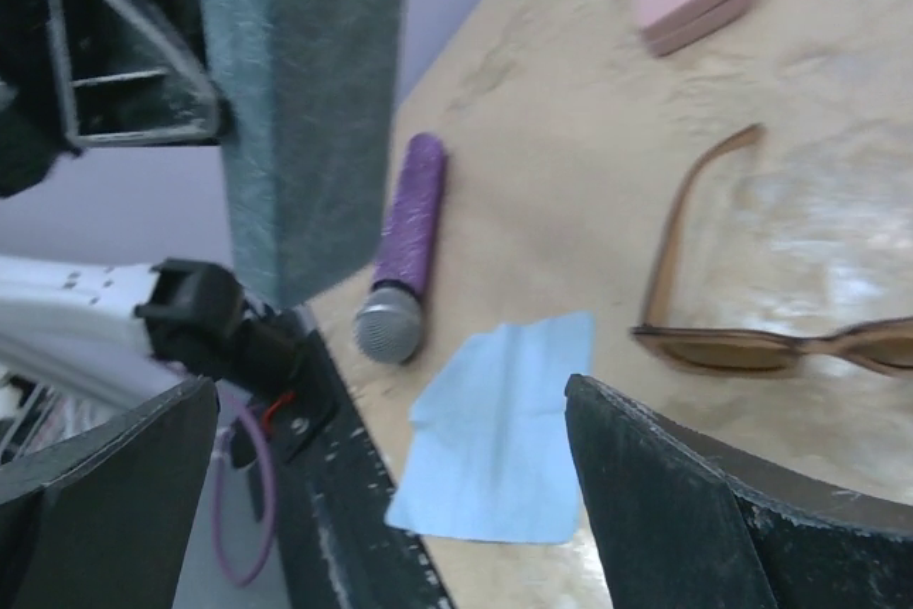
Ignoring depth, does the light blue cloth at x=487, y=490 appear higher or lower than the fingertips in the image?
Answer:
Lower.
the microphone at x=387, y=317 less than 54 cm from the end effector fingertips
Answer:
Yes.
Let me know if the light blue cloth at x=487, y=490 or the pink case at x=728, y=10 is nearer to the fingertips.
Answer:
The light blue cloth.
